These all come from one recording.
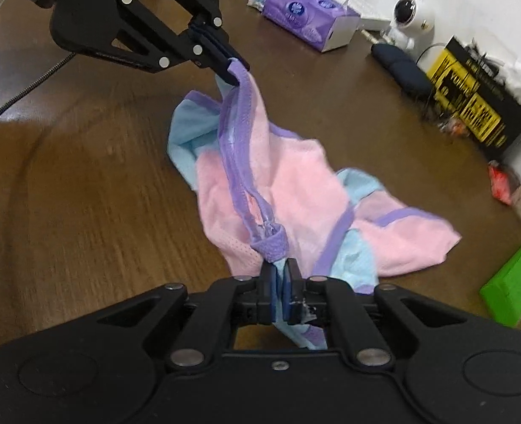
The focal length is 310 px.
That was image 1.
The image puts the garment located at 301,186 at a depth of 247 mm.
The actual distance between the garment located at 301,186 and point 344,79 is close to 249 mm.
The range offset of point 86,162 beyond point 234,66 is 35 mm.
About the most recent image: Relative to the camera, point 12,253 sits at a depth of 185 mm.
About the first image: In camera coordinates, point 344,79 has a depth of 411 mm.
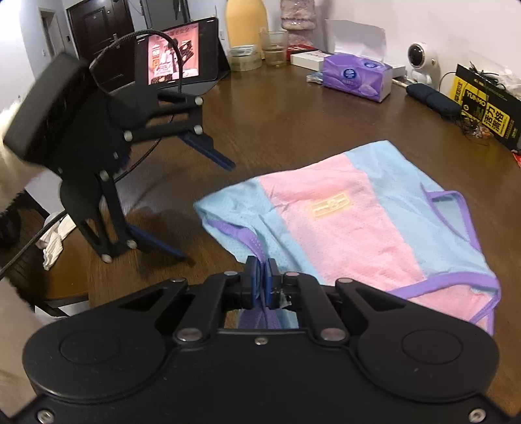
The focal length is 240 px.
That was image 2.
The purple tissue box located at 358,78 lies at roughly 404 mm from the camera.
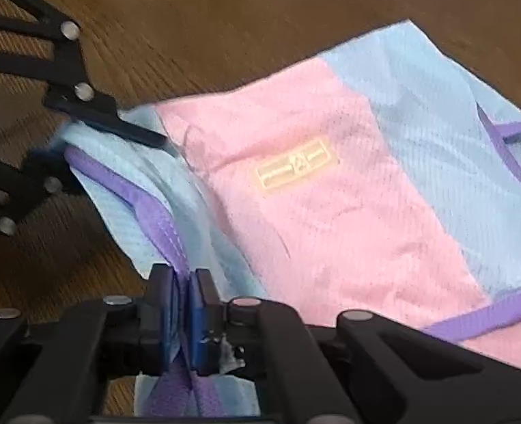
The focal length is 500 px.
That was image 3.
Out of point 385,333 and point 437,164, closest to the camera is point 385,333.
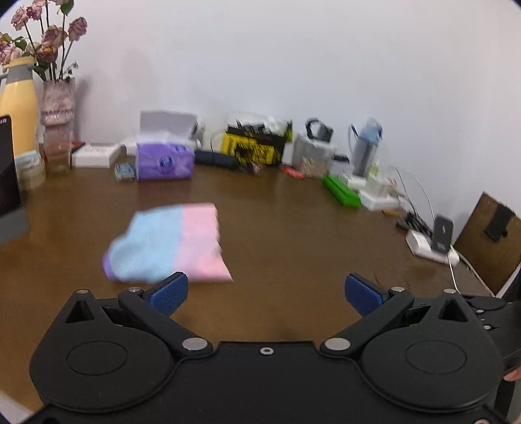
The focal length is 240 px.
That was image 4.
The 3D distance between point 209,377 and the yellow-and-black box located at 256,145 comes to 722 mm.
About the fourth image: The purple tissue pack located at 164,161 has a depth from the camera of 499 mm.
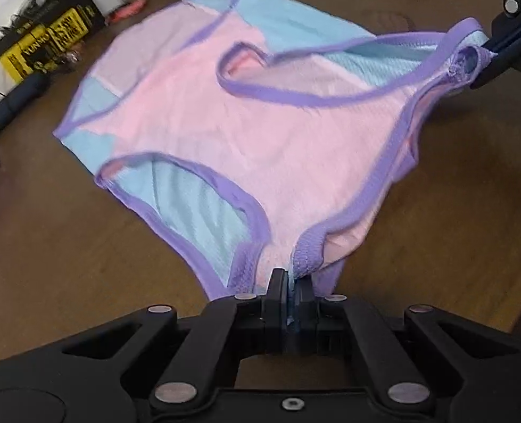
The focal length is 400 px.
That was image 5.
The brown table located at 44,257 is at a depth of 293 mm.
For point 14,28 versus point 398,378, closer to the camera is point 398,378.
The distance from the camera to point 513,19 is 141 mm.
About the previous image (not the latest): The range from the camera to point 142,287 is 258 mm.
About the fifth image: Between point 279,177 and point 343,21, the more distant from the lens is point 343,21.
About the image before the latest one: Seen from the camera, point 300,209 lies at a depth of 553 mm.
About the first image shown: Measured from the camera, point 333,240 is 216 mm away.
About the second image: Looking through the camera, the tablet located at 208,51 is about 550 mm away.
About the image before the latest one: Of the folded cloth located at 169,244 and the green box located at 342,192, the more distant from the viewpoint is the green box.
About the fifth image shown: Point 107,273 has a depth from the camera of 253 mm.
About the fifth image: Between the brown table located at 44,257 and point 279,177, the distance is 209 mm.
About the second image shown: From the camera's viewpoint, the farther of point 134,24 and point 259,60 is point 134,24.
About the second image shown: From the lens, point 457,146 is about 301 mm away.
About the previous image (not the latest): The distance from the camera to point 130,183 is 475 mm.
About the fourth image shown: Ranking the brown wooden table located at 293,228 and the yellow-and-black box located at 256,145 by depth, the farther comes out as the yellow-and-black box.
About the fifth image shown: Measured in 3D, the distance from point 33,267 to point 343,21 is 341 mm.
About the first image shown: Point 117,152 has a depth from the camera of 256 mm.
